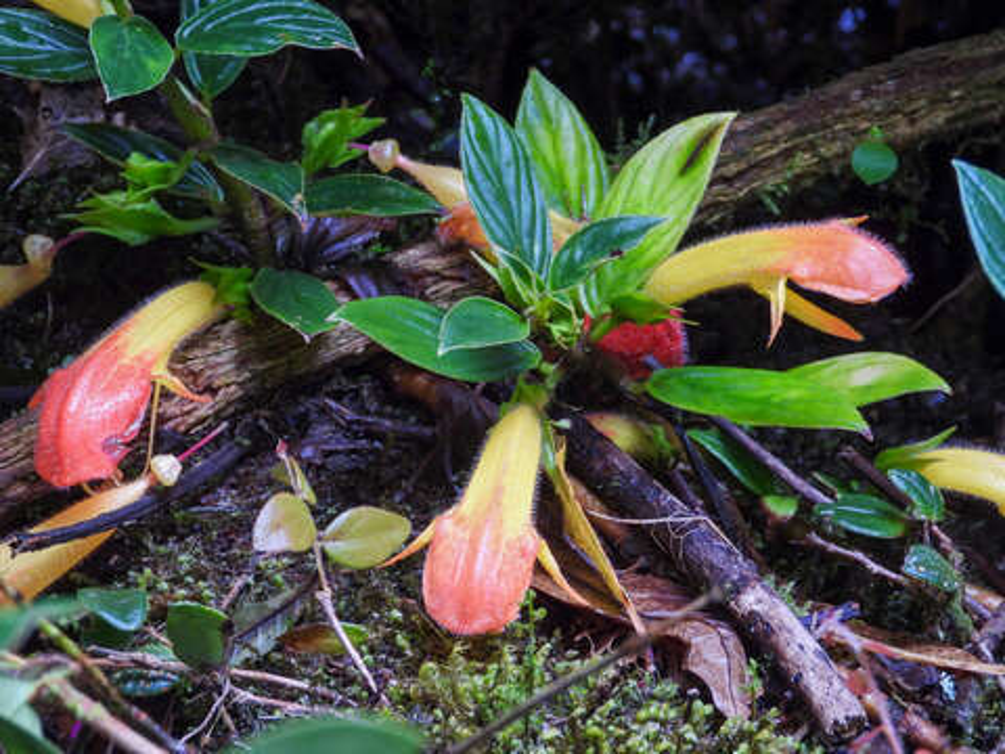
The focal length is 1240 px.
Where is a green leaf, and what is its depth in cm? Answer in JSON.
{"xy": [754, 396], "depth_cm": 33.8}
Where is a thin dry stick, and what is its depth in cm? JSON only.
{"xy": [183, 667], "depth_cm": 30.6}
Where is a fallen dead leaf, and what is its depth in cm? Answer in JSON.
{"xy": [687, 631], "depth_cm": 32.9}
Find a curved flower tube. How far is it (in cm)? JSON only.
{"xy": [786, 262], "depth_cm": 34.7}
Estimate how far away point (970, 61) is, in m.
0.456
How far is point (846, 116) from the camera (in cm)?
44.4
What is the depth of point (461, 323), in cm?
32.1
